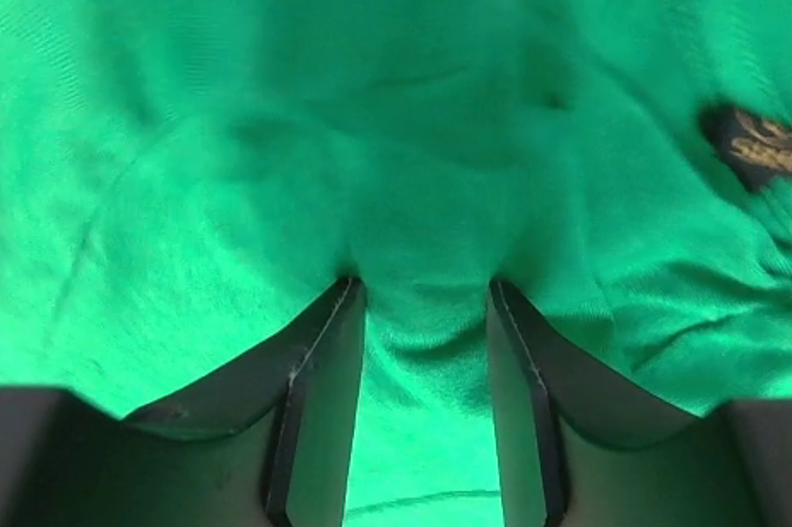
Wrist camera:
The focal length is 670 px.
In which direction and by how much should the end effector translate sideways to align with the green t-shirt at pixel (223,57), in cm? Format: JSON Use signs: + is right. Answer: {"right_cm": -3}
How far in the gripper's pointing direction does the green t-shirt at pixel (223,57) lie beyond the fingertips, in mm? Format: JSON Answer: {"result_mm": 15}
